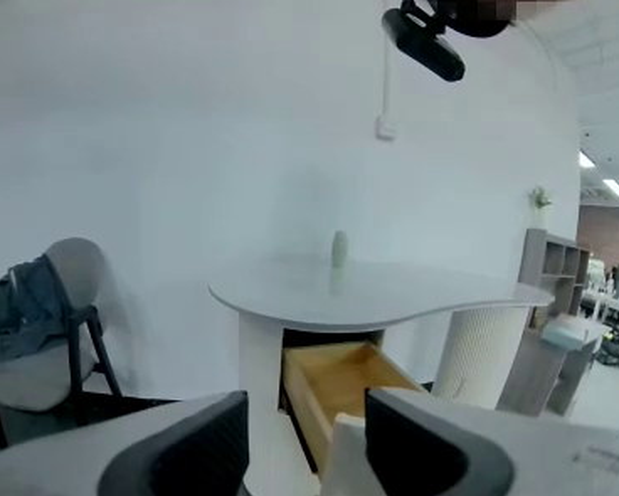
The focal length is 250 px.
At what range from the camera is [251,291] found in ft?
1.669

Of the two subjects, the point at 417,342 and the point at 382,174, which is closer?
the point at 382,174

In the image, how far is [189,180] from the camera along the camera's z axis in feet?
2.807

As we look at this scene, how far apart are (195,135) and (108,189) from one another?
0.387 metres

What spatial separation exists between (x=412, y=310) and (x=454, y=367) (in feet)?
2.120

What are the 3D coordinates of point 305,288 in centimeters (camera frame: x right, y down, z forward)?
(-0.9, 9.3, 57.8)

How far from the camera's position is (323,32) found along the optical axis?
0.905 m

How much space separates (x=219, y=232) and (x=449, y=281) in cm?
84.5

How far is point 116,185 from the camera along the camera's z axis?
31.02 inches

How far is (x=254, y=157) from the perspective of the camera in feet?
2.967

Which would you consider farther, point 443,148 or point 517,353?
point 517,353

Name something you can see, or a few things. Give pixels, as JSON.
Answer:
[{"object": "dressing table", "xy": [377, 283]}]

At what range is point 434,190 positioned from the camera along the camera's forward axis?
43.91 inches

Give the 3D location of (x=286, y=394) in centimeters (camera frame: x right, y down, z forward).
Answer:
(-4.8, 31.9, 50.0)

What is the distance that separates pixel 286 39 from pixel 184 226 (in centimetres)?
85.7

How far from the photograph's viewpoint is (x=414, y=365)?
4.081ft

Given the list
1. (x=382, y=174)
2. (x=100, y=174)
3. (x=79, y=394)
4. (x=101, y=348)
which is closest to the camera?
(x=79, y=394)

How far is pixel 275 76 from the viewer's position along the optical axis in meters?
0.883
